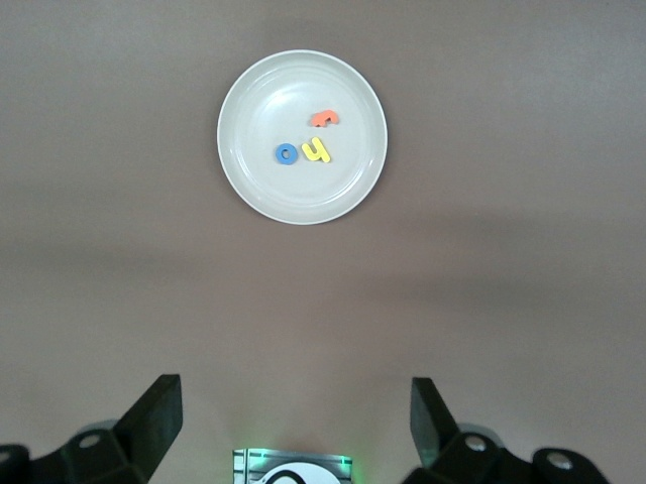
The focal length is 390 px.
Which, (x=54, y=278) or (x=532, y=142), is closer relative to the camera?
(x=532, y=142)

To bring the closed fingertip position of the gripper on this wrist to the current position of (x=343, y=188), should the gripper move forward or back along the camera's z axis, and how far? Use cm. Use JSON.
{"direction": "forward", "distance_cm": 32.3}

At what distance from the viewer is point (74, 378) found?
59.1 cm

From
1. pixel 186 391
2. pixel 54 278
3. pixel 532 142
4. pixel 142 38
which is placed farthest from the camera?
pixel 186 391

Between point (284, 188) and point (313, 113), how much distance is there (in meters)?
0.097

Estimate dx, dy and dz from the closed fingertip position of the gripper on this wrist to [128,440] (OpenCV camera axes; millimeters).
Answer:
(-47, -2, -51)

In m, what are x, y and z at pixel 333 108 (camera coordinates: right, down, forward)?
(0.010, -0.160, 0.460)

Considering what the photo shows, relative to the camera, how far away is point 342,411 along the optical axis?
601 millimetres

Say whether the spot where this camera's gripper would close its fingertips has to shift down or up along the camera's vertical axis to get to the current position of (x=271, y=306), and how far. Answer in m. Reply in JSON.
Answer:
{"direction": "down", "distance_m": 0.028}

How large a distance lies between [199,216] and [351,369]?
30.9cm

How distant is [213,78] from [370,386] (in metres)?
0.474

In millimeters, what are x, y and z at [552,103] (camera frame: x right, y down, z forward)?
(271, -167, 461)

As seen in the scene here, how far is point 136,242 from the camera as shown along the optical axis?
1.714 ft

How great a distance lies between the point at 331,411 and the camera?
60.2cm

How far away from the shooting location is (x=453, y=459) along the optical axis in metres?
0.099

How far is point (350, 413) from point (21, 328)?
0.505 m

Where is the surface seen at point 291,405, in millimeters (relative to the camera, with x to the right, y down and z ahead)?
(-53, 250, 600)

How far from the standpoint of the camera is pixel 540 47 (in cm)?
44.3

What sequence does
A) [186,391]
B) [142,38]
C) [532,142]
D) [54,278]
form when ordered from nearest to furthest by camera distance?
[142,38] → [532,142] → [54,278] → [186,391]

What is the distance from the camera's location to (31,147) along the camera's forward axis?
1.590 feet

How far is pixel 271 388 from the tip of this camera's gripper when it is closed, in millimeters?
461

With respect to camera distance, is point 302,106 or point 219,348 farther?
point 219,348

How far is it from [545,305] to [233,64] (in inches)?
20.30

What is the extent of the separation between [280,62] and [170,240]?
0.878 ft

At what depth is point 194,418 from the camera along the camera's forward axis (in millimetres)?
611

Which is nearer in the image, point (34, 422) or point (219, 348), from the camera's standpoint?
point (219, 348)

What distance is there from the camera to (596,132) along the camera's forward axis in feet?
1.544
